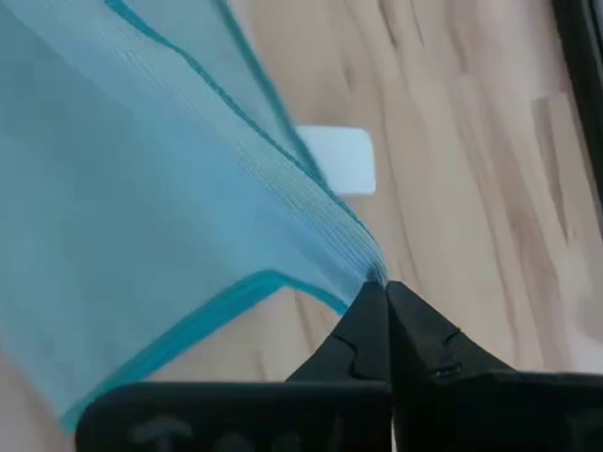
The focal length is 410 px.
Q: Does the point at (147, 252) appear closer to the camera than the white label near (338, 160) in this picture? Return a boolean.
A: True
